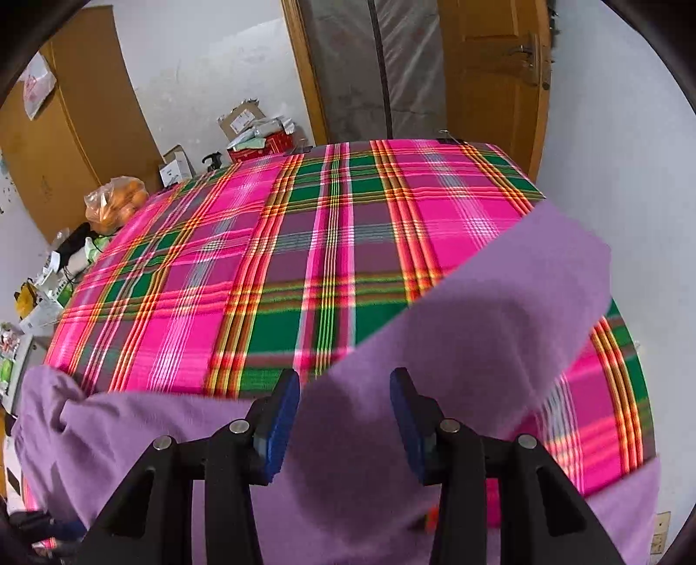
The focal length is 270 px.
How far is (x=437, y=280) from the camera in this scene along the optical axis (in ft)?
0.618

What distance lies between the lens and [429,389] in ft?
0.431

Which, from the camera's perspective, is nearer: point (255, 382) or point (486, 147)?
point (255, 382)

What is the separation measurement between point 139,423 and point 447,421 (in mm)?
173

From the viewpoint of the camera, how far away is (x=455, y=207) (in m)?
0.244

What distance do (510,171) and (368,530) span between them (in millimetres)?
417

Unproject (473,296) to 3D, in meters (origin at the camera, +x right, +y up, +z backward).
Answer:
(0.086, 0.006, -0.164)

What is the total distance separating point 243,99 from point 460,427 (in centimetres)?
156.6

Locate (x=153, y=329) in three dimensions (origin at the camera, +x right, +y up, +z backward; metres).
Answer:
(-0.182, -0.024, -0.207)

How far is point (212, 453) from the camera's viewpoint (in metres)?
0.060

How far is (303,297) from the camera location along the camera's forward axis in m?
0.199

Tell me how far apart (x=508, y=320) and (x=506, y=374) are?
3.8 centimetres

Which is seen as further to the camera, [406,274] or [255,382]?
[406,274]

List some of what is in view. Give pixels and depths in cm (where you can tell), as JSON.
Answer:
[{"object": "yellow-brown wooden door", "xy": [492, 74]}, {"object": "sleeve", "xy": [500, 304], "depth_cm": 15.6}]

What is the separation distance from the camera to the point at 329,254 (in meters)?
0.224

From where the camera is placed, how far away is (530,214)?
0.699ft

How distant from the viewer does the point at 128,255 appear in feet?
1.043

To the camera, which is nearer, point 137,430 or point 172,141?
point 137,430
